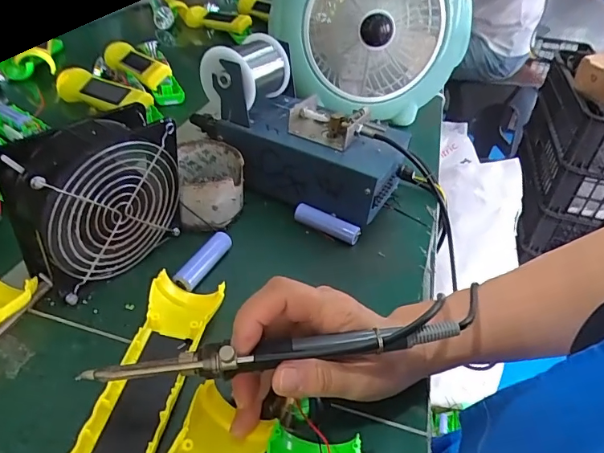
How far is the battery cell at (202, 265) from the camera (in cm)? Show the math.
Opposite edges: (228, 234), (180, 286)
Physical span ≈ 6.0 cm
Span in the image = √((228 − 180)² + (286 − 234)²) = 71 px
Focal length ≈ 450 px
Depth = focal length × physical span / span in the image = 450 × 6.0 / 71 = 38.0 cm
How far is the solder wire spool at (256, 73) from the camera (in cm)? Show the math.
Opposite edges: (199, 72), (290, 72)
Physical span ≈ 9.2 cm
Span in the image = 290 − 199 = 91 px
Depth = focal length × physical span / span in the image = 450 × 9.2 / 91 = 45.5 cm
